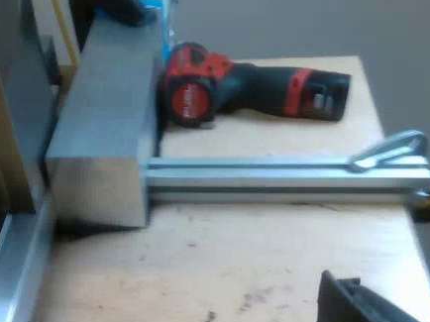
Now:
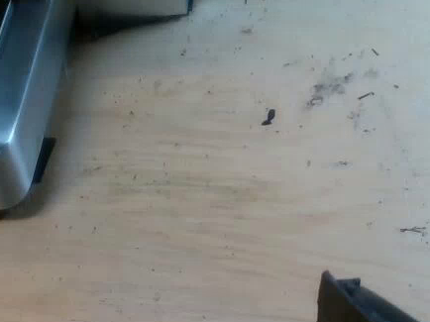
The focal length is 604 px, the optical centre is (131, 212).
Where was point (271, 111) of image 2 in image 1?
[211, 313]
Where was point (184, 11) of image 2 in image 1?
[143, 225]
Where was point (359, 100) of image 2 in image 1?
[278, 310]
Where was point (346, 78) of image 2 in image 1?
[268, 291]
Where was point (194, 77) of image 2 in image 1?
[151, 279]
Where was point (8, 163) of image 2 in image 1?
out of view
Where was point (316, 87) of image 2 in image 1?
[245, 296]
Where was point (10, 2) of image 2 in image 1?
[9, 214]
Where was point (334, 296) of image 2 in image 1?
on the gripper
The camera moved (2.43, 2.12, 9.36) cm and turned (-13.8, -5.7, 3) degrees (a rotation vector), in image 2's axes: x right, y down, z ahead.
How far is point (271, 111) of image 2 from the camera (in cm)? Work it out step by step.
Match in image 1: (211, 313)
Lens distortion: small
With the camera's turn undone = (211, 313) rotated by (13.8, 5.7, -3) degrees = (274, 161)
Disparity in y = 161 - 111 = 50 px
Pixels from centre = 161 - 212 = -51 px
Depth = (focal length * move down - pixels from centre * move ahead) / disparity = (604 * 2.12 - (-51) * 9.36) / 50 = (1280.48 - (-477.36)) / 50 = 1757.84 / 50 = 35.2 cm
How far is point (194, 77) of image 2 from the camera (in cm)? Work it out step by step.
Match in image 1: (151, 279)
Lens distortion: small
With the camera's turn undone = (151, 279) rotated by (13.8, 5.7, -3) degrees = (212, 130)
Disparity in y = 130 - 77 = 53 px
Pixels from centre = 130 - 212 = -82 px
Depth = (focal length * move down - pixels from centre * move ahead) / disparity = (604 * 2.12 - (-82) * 9.36) / 53 = (1280.48 - (-767.52)) / 53 = 2048 / 53 = 38.6 cm
